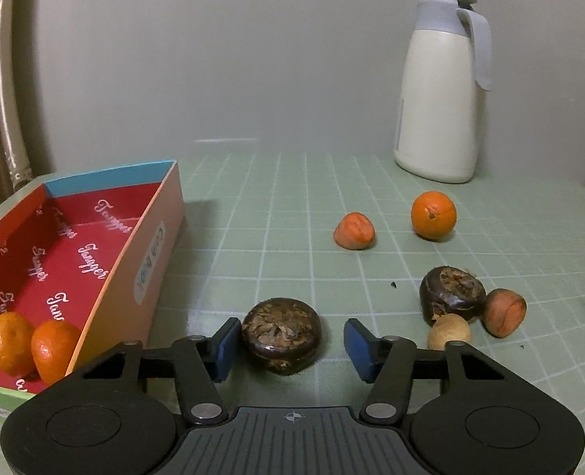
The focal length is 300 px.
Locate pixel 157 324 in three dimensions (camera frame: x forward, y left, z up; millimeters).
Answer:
(169, 86, -54)

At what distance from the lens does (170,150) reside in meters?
0.505

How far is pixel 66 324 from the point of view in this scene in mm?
120

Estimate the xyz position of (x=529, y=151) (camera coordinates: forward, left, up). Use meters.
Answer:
(0.450, -0.484, 0.186)

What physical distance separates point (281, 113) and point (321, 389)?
43.8cm

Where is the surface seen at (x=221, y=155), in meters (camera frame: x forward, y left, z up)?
(0.465, 0.116, 0.135)

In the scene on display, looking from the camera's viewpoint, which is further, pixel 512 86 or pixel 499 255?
pixel 512 86

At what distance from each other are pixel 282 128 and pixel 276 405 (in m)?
0.442

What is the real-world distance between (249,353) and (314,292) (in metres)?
0.064

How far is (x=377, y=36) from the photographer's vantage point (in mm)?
387

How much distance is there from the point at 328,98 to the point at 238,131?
0.162 metres

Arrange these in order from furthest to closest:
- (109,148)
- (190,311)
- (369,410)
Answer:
(109,148), (190,311), (369,410)

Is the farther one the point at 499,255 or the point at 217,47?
the point at 217,47

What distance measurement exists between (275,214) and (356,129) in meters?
0.273

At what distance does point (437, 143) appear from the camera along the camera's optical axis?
348mm

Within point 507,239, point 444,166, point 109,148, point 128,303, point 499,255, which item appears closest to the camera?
point 128,303

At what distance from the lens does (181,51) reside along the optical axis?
0.409 m

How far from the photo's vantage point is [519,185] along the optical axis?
405 millimetres

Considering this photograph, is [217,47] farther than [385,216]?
Yes

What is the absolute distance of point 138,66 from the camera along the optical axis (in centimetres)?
41.8

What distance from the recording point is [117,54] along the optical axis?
40.2 centimetres

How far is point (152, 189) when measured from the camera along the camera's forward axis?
264 mm

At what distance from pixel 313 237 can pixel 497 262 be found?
0.567ft
